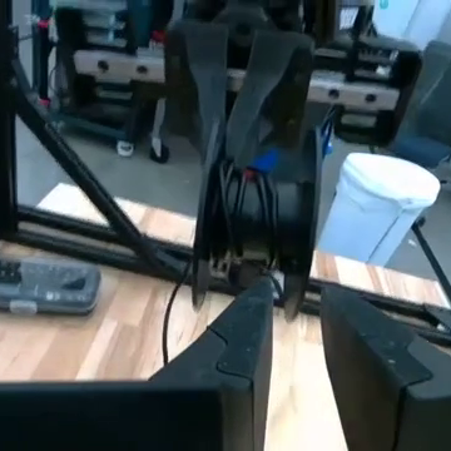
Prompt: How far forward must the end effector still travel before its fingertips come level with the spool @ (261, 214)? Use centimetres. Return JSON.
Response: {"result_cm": 5.0}

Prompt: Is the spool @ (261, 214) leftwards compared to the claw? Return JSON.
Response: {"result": true}

